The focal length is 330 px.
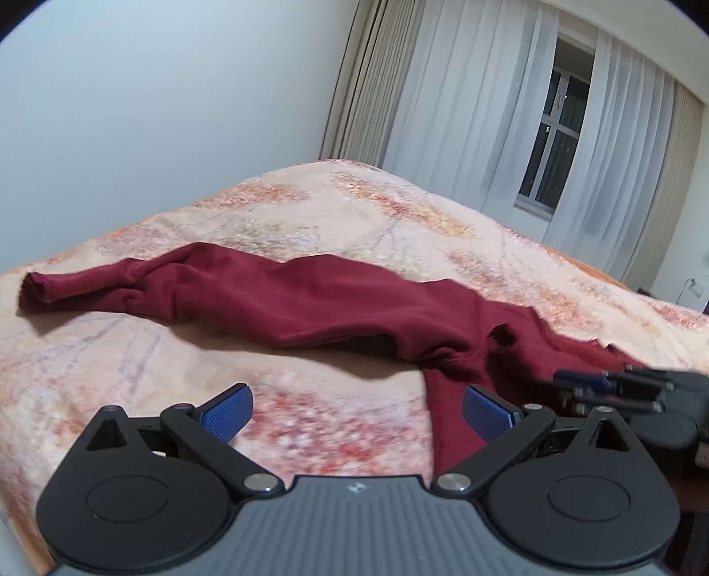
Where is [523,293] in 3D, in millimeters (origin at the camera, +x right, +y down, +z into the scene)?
(260, -17, 472)

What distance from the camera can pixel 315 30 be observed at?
165.8cm

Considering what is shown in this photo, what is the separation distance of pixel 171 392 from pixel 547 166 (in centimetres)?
361.8

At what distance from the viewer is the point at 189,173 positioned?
53.18 inches

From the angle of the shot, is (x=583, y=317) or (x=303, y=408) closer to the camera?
(x=303, y=408)

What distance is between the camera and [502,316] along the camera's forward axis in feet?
1.199

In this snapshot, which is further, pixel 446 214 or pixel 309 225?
pixel 446 214

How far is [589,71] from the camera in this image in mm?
1874

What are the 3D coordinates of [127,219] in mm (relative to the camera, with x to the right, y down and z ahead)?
(-963, -358, 1094)

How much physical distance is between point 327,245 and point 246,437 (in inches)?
11.01

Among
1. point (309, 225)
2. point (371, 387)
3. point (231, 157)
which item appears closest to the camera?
point (371, 387)

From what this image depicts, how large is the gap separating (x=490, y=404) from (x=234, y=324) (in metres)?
0.178

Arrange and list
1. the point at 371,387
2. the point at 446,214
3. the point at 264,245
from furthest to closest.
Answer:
the point at 446,214
the point at 264,245
the point at 371,387

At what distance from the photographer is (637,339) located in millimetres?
444

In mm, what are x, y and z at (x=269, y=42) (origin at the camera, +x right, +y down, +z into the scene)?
(-500, -1485, 1372)

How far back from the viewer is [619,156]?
72.70 inches

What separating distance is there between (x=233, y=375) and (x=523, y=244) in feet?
2.171

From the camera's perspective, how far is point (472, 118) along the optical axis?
7.186 ft

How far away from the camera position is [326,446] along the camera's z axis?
16.7cm

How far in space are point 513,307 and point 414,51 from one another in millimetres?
2673

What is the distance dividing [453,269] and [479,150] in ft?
7.658

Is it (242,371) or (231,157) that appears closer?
(242,371)

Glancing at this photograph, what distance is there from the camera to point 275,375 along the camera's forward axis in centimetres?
20.3
